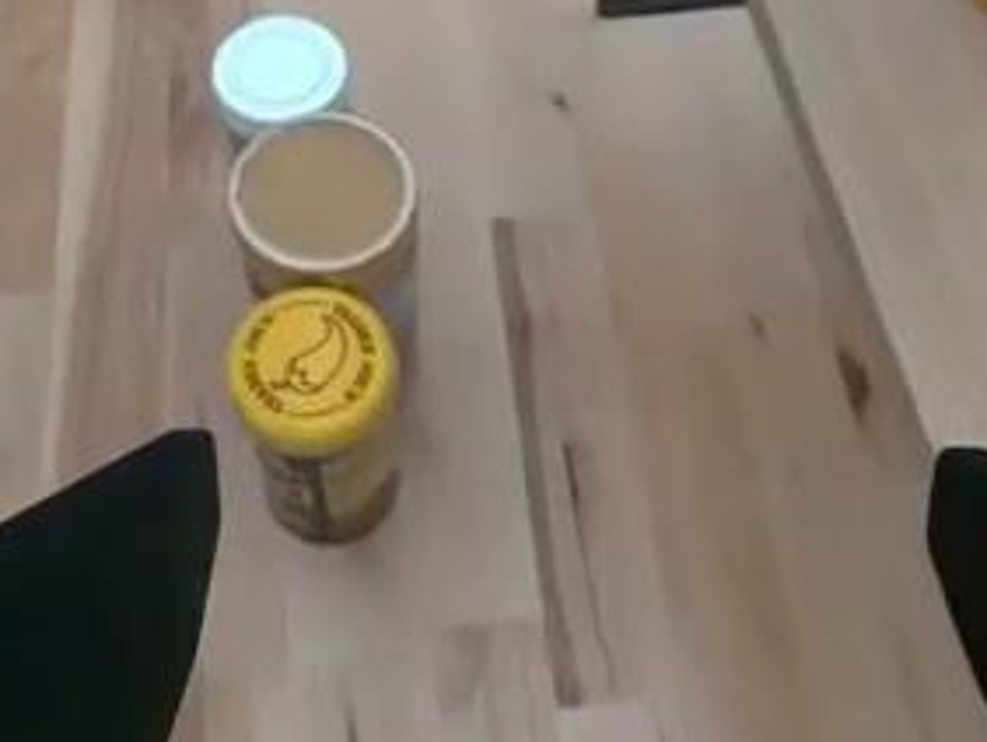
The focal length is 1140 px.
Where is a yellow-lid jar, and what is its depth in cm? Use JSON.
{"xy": [309, 351], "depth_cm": 32.5}
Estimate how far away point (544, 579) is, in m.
0.41
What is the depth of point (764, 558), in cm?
41.5
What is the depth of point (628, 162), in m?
0.49
